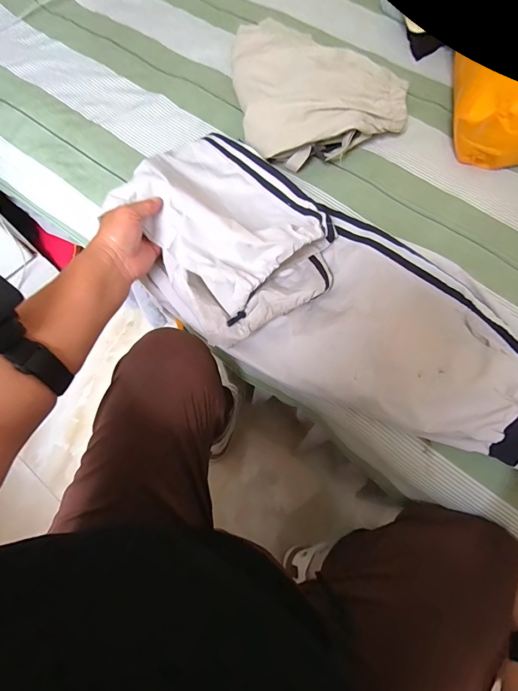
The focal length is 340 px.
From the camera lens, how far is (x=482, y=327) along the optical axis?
0.410 metres

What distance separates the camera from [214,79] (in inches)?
22.22

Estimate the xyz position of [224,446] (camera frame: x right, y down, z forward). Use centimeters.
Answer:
(-7.7, 22.7, 77.6)

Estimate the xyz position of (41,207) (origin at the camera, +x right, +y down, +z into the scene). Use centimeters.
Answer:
(-48.3, -30.7, 76.4)

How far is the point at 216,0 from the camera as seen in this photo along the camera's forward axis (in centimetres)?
71.4

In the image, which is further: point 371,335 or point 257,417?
point 257,417

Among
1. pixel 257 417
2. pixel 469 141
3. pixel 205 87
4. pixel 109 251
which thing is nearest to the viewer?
pixel 109 251

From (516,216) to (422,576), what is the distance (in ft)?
1.644

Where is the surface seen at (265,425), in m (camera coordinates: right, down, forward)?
(0.015, 0.193, 0.829)

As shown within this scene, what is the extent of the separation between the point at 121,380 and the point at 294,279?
0.783ft

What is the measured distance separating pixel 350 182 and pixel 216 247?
0.882ft

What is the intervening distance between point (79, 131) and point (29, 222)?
0.382 m

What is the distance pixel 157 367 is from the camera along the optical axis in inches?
15.20

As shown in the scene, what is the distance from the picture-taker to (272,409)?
82.9cm

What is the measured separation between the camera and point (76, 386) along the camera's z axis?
84.0 centimetres

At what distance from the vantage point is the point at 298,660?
0.382 metres

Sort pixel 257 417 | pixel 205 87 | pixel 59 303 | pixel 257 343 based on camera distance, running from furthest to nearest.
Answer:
pixel 257 417 > pixel 205 87 > pixel 257 343 > pixel 59 303

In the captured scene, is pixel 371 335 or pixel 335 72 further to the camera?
pixel 335 72

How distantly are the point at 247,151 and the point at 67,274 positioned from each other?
1.054 ft

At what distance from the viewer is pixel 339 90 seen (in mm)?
486

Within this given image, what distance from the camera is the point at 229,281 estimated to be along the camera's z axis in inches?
15.64

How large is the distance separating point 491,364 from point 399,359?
0.101 metres

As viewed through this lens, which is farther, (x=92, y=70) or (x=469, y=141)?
(x=92, y=70)
